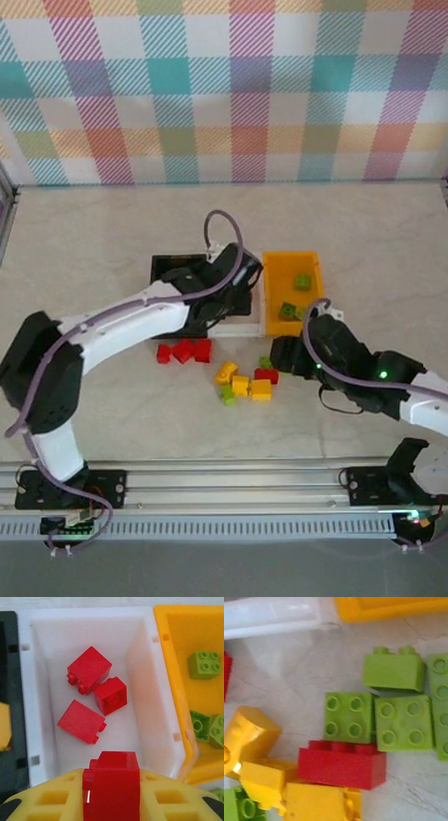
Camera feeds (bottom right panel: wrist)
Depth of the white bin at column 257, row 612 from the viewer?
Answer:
0.228 m
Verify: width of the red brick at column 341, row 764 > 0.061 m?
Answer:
No
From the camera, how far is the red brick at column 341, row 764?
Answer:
0.193 m
